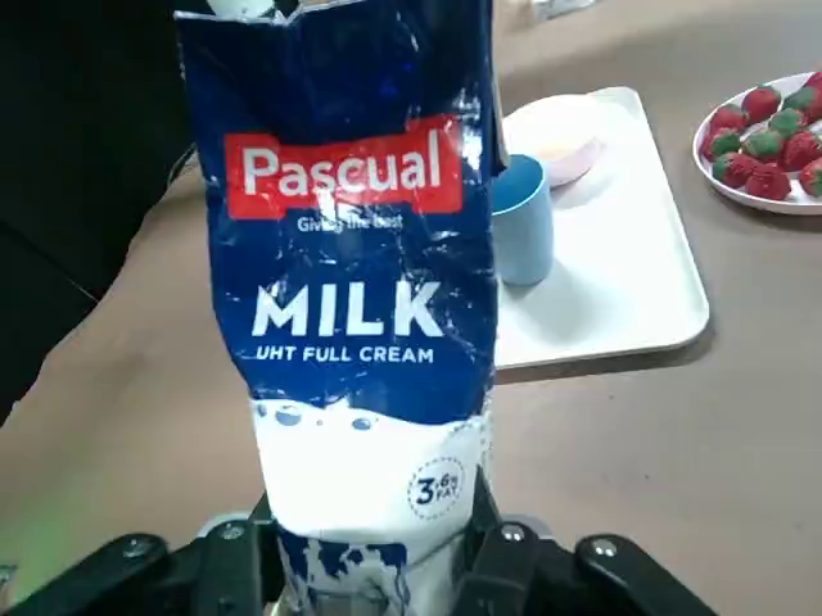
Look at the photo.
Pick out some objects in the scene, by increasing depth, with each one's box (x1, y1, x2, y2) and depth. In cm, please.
1. white plate: [692, 72, 822, 216]; 39.2 cm
2. red strawberry: [745, 164, 791, 200]; 41.3 cm
3. red strawberry: [742, 128, 785, 163]; 42.7 cm
4. white tray: [496, 87, 709, 370]; 43.0 cm
5. red strawberry: [768, 109, 808, 139]; 43.1 cm
6. red strawberry: [712, 153, 760, 189]; 43.2 cm
7. blue cup: [491, 154, 554, 286]; 44.2 cm
8. red strawberry: [700, 128, 741, 162]; 45.4 cm
9. red strawberry: [742, 86, 782, 124]; 45.9 cm
10. red strawberry: [709, 104, 749, 132]; 46.5 cm

